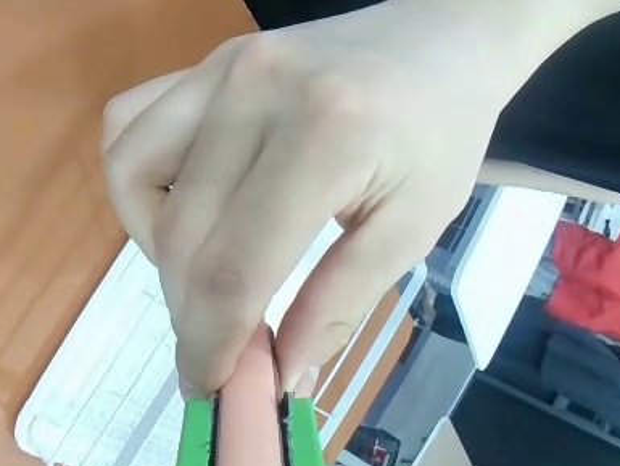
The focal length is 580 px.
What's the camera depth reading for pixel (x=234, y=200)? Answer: 16.9 cm.
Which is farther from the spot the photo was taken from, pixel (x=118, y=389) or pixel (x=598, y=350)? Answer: Pixel (x=598, y=350).
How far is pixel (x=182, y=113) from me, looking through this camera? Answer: 17.9 cm.
